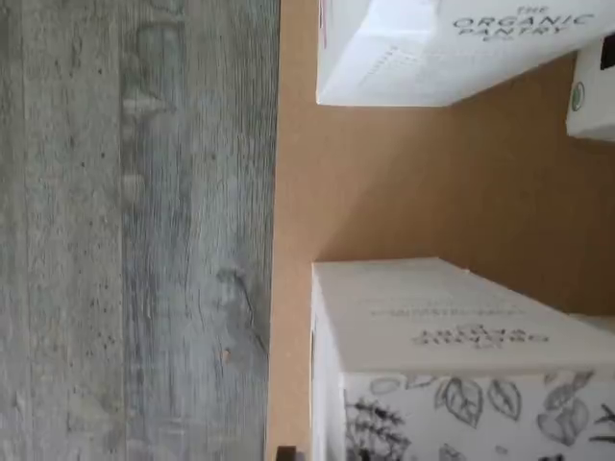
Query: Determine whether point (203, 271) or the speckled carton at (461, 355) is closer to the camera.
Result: the speckled carton at (461, 355)
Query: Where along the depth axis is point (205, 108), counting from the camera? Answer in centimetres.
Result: approx. 35.1 cm
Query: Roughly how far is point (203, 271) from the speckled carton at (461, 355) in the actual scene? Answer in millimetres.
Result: approx. 262 mm
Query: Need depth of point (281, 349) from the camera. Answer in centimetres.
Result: approx. 29.9 cm
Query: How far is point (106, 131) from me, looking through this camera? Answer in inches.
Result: approx. 13.7 in
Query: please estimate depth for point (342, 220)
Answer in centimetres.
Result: approx. 29.2 cm
